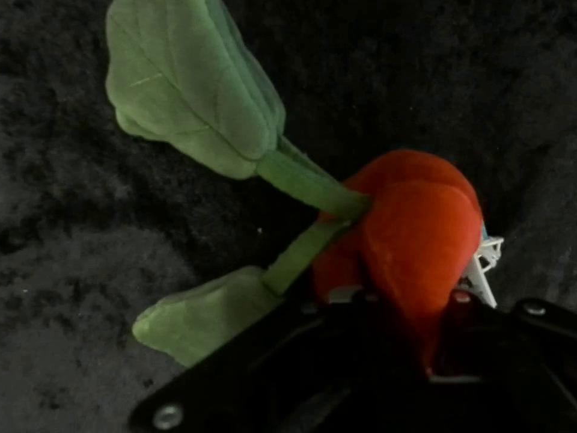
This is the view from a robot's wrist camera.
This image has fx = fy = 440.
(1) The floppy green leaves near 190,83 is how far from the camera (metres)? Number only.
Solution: 0.159
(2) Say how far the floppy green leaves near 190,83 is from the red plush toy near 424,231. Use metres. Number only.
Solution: 0.096
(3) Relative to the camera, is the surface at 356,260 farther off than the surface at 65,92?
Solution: No.
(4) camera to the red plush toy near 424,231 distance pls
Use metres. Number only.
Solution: 0.134
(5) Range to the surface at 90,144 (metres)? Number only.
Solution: 0.201
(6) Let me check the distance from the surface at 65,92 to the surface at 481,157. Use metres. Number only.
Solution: 0.192
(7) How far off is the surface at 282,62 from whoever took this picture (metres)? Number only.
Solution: 0.201
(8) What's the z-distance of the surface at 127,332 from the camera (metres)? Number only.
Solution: 0.208
